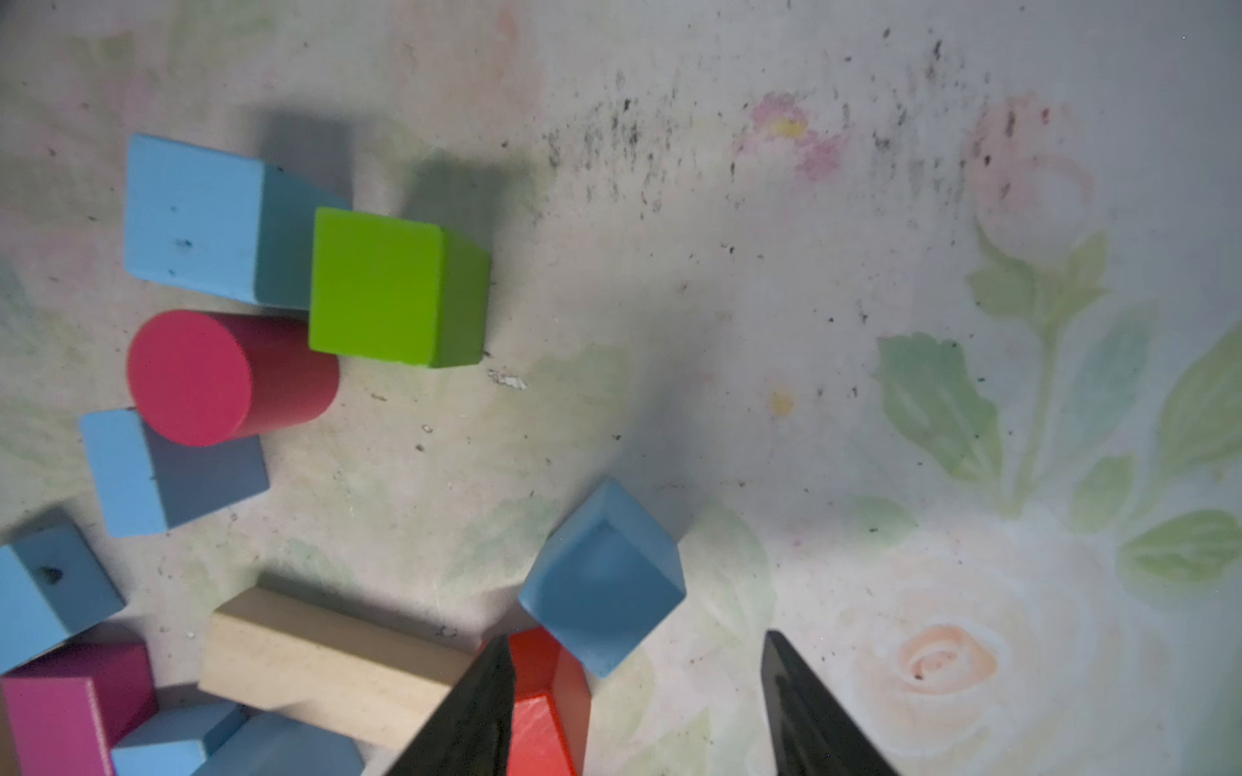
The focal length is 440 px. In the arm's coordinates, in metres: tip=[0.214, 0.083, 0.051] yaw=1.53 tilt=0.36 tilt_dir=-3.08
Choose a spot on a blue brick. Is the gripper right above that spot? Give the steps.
Blue brick: at (217, 214)
Spot straight below the gripper: (632, 617)
Offset right in the picture ≈ -0.094 m
Offset up in the picture ≈ 0.089 m
Picture right, in the arm's axes = (cos(yaw), sin(yaw)) = (cos(1.53), sin(1.53)) = (0.041, 0.999)
Picture up, in the arm's axes = (-sin(yaw), cos(yaw)) = (-0.999, 0.041)
Move = offset right · picture right + offset up · picture up = -0.094 · (0.041, 0.999) + 0.089 · (-0.999, 0.041) = (-0.093, -0.090) m
Goal = tip + move = (0.214, 0.083) + (-0.093, -0.090) = (0.121, -0.007) m
Distance to move = √((-0.093)² + (-0.090)²) = 0.129 m
Lined up (within 0.02 m)? 0.129 ≥ 0.02, so no
